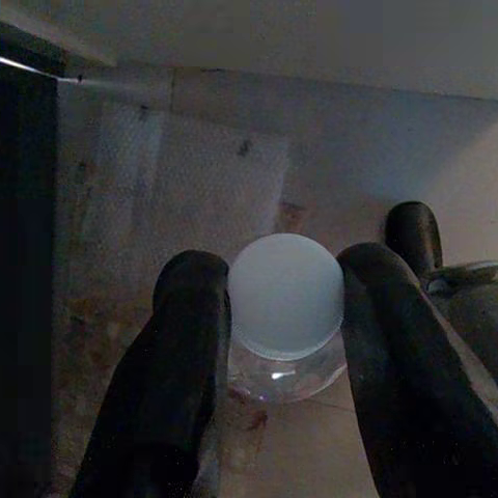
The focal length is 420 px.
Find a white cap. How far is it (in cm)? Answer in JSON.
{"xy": [285, 295], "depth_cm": 9.5}
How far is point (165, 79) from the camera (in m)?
0.643
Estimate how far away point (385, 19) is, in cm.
31.6
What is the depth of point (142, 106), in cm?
65.9
